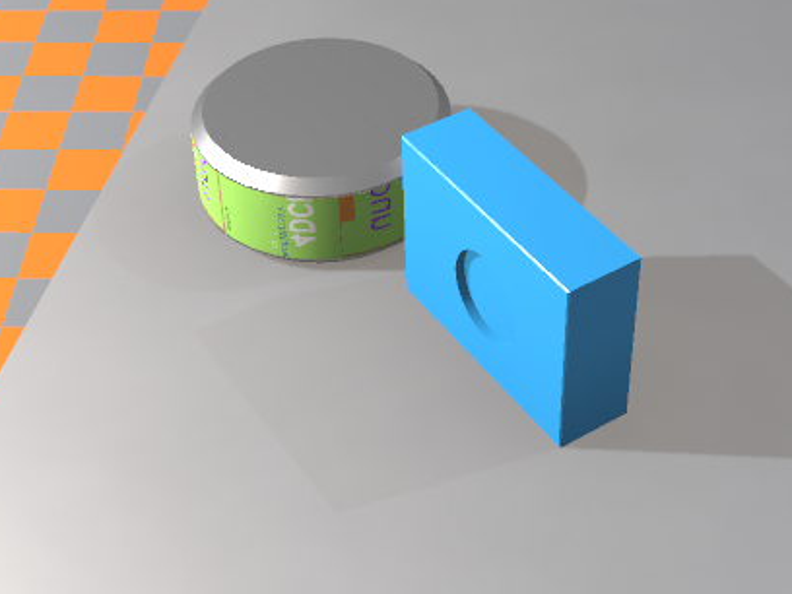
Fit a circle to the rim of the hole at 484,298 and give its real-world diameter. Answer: 3 cm
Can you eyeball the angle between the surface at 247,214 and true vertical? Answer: 0 deg
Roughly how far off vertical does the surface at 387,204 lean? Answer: 0 deg
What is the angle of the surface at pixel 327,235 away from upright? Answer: 0 deg
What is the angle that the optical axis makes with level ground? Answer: 43 deg
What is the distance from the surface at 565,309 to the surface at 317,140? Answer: 12 cm
